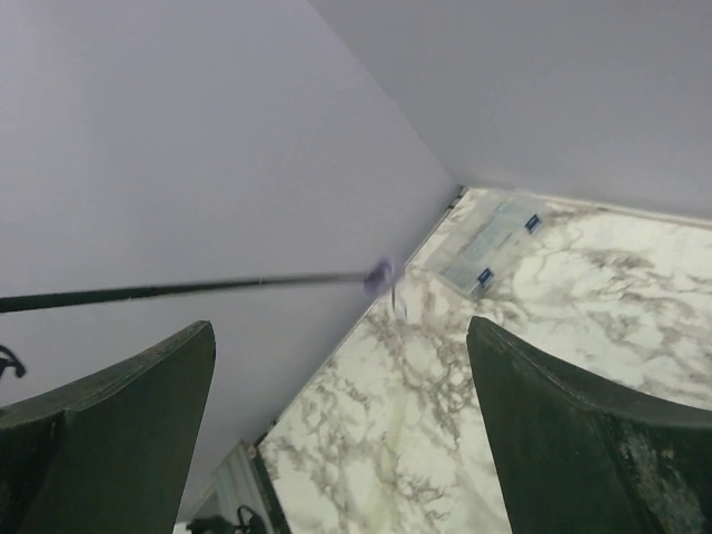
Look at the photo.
From the viewpoint of this photo, the point at <666, 238> is 0.580 m away.
The offset in depth of the point at <200, 266> relative to the point at <122, 472> is 0.710 m.
In camera coordinates, the point at <199, 57> has a depth of 0.712 m.
The distance separating the point at <174, 233> and the point at <666, 238> is roughly 0.761 m.
In this photo, of the point at <174, 233> and the point at <357, 218>, the one closer to the camera is the point at <174, 233>.
The camera depth at the point at <257, 450> is 0.890 m.
